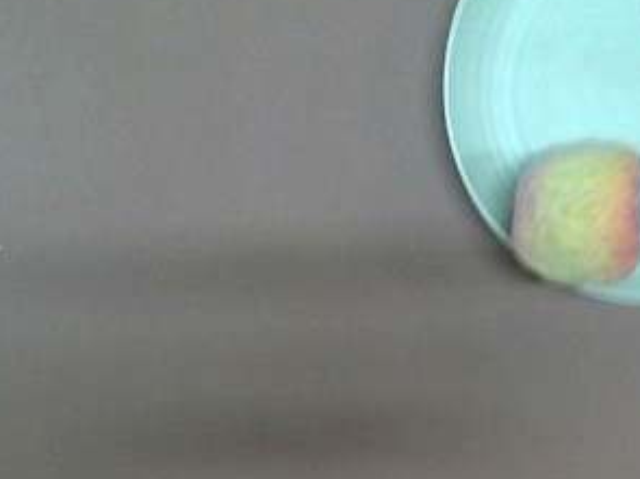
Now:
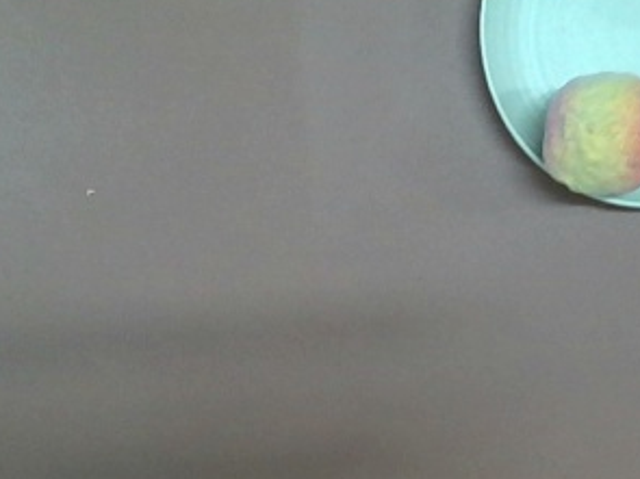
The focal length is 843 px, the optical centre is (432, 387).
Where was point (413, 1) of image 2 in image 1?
[368, 44]
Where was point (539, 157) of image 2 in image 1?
[508, 235]
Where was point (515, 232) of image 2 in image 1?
[481, 317]
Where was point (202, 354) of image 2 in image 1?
[124, 433]
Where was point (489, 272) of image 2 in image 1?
[450, 359]
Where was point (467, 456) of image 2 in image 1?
out of view
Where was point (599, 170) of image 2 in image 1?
[577, 258]
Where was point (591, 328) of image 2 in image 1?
[566, 429]
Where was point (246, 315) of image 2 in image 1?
[173, 393]
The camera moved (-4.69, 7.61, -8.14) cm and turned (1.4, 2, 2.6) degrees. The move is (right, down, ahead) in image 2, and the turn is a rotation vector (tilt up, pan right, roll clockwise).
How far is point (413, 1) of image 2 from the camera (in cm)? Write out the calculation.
Match in image 1: (368, 44)
Lens distortion: small
With the camera's turn undone = (368, 44) rotated by (-1.4, -2, -2.6) degrees = (324, 70)
Shift in x = 324 - 413 = -89 px
Pixels from centre = 324 - 432 = -108 px
Depth = (focal length * move right - pixels from centre * move ahead) / shift = (843 * (-4.69) - (-108) * (-8.14)) / (-89) = (-3953.67 - 879.12) / (-89) = -4832.79 / (-89) = 54.3 cm
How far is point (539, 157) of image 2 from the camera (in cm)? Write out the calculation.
Match in image 1: (508, 235)
Lens distortion: small
With the camera's turn undone = (508, 235) rotated by (-1.4, -2, -2.6) degrees = (472, 254)
Shift in y = 254 - 157 = 97 px
Pixels from centre = 254 - 387 = -133 px
Depth = (focal length * move down - pixels from centre * move ahead) / shift = (843 * 7.61 - (-133) * (-8.14)) / 97 = (6415.23 - 1082.62) / 97 = 5332.61 / 97 = 55.0 cm
